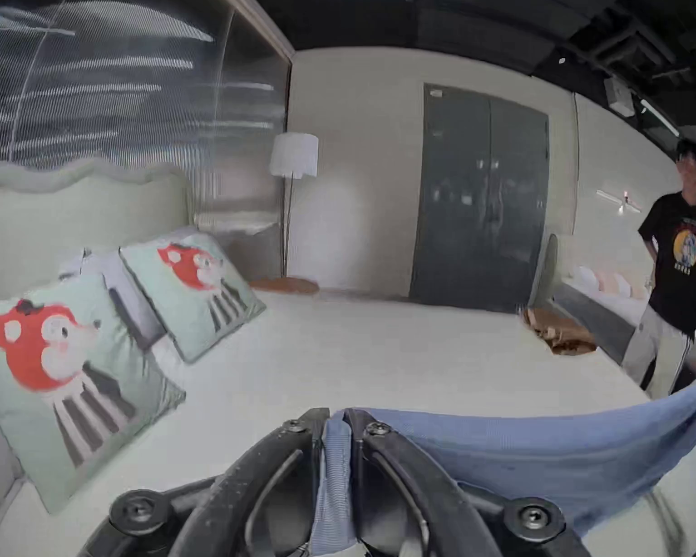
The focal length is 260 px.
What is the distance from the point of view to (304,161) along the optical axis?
5.852ft

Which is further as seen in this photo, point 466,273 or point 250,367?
point 466,273

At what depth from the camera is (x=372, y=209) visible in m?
2.520

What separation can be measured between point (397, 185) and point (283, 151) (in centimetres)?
118.3

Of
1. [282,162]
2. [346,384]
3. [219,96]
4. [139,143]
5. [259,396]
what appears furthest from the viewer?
[282,162]

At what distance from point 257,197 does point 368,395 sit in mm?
1928

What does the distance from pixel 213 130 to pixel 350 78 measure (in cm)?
168.6

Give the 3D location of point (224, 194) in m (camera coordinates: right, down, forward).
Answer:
(-0.819, -0.583, 1.565)

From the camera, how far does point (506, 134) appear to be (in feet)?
6.951

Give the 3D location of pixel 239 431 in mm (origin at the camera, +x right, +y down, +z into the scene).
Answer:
(-206, 285, 400)

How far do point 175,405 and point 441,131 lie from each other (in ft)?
9.296

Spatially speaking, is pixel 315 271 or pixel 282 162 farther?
pixel 315 271

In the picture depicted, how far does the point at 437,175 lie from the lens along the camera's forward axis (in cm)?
236.4

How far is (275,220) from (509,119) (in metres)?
2.661

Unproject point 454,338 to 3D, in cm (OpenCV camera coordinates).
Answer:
(36.3, 19.8, 81.3)

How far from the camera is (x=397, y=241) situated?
101.34 inches

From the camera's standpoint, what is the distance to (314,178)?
2509mm

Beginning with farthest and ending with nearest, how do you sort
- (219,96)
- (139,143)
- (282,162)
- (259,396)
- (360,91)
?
(360,91) → (282,162) → (219,96) → (139,143) → (259,396)

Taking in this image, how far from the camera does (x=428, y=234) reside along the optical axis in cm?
253.8

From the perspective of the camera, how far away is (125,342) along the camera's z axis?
0.397 metres

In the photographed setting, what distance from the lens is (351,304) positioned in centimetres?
107.5

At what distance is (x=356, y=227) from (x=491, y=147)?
166.2cm

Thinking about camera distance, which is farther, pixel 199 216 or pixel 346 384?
pixel 199 216
